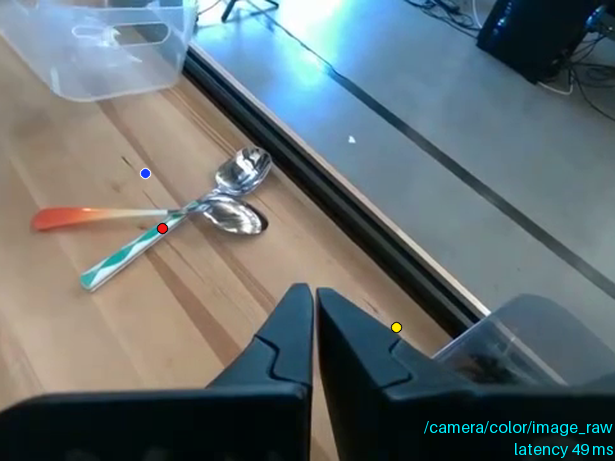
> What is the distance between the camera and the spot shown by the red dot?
11.6 inches
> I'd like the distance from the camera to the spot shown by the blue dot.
13.2 inches
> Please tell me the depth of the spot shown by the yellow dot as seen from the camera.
11.6 inches
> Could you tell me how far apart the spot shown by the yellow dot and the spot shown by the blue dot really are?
9.1 inches
